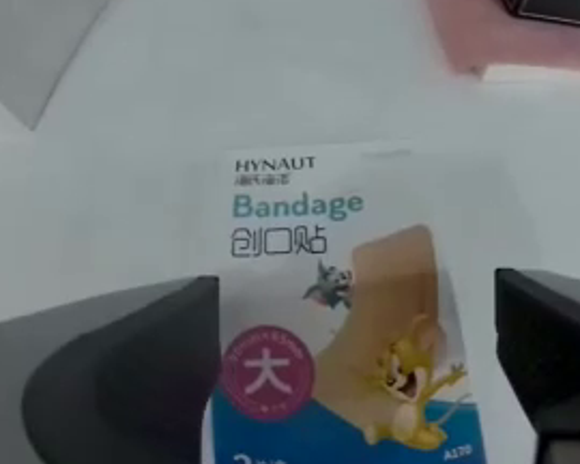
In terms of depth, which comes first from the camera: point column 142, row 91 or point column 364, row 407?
Comparing point column 142, row 91 with point column 364, row 407, the nearer to the camera is point column 364, row 407.
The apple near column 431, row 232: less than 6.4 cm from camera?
I can't tell, because I don't see any apple.
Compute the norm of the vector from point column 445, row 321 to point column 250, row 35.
The segment joining point column 445, row 321 and point column 250, row 35 has a length of 20.1 cm.
